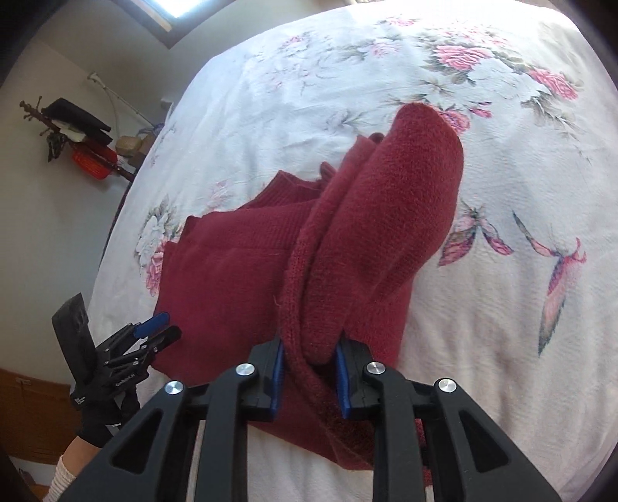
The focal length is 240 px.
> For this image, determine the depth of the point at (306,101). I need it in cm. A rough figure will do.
Seen from the camera, the point at (306,101) lies at a depth of 41 cm.
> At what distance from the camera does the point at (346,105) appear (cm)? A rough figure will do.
Along the camera's viewing axis, the point at (346,105) is 35 cm out.
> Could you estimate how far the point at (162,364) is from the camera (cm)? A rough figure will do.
The range from the camera to the point at (162,364) is 30 cm.
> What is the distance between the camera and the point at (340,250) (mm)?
The point at (340,250) appears at a camera distance of 101 mm.
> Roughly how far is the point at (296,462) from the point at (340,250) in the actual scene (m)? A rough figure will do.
The point at (296,462) and the point at (340,250) are 0.25 m apart.
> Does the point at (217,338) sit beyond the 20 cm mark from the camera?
yes
